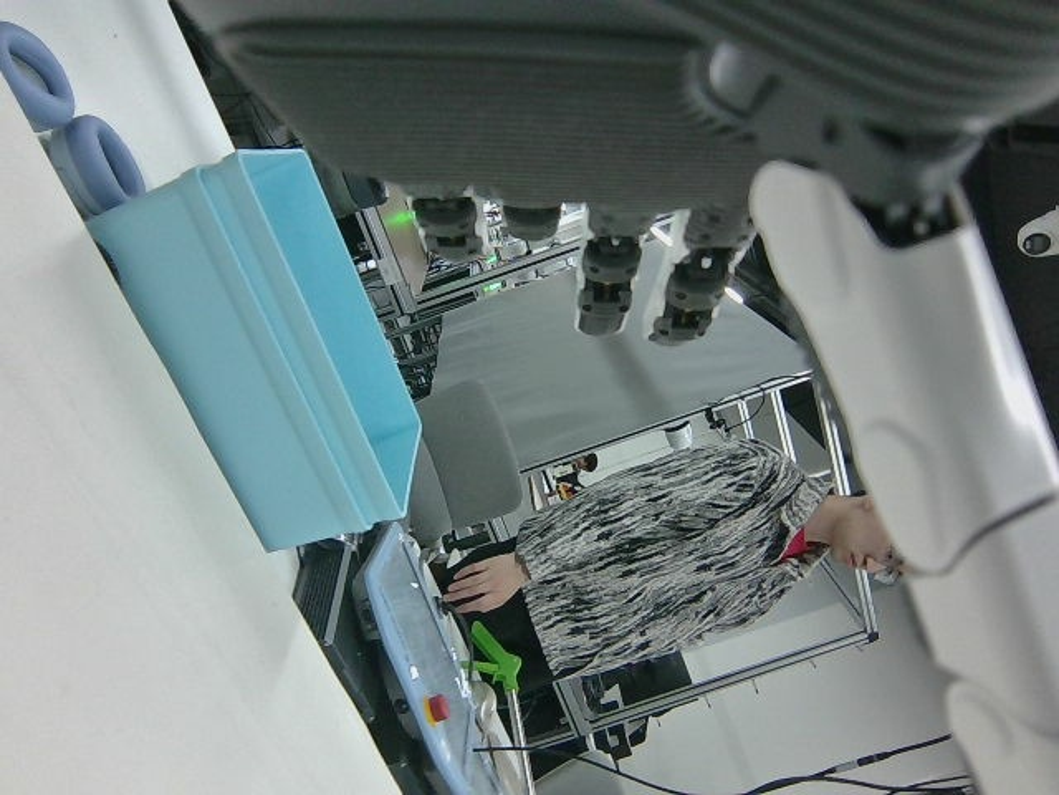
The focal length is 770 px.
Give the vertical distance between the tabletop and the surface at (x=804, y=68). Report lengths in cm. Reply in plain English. The surface at (x=804, y=68) is 32.8 centimeters above the tabletop.
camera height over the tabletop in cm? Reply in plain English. The lens's height over the tabletop is 30.3 centimeters.
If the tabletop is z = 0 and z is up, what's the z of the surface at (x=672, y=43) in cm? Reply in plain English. Measured up from the tabletop, the surface at (x=672, y=43) is at 32.0 centimeters.
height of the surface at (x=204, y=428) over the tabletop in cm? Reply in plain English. Measured up from the tabletop, the surface at (x=204, y=428) is at 0.0 centimeters.
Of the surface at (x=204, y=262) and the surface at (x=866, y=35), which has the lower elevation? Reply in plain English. Of the surface at (x=204, y=262) and the surface at (x=866, y=35), the surface at (x=204, y=262) is lower.
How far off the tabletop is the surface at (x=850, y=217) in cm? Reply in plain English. Relative to the tabletop, the height of the surface at (x=850, y=217) is 33.3 centimeters.
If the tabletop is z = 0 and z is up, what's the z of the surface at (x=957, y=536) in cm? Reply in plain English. Relative to the tabletop, the height of the surface at (x=957, y=536) is 33.6 centimeters.
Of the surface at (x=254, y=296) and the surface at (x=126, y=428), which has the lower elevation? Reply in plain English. The one that's lower is the surface at (x=126, y=428).
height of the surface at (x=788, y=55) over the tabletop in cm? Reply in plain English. Measured up from the tabletop, the surface at (x=788, y=55) is at 32.7 centimeters.
